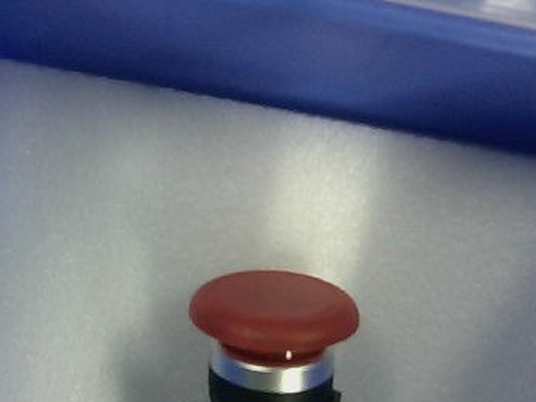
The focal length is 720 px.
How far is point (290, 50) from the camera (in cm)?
15.4
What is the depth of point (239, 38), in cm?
15.2
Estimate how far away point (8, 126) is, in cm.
17.6
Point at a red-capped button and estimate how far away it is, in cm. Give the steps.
Position in the image: (267, 315)
Edge pixels: (192, 317), (357, 317)
Size in the image = 357 - 192 = 165 px
Real size ~ 3.9 cm
Distance from the camera = focal length * real size / size in the image = 720 * 3.9 / 165 = 17.0 cm
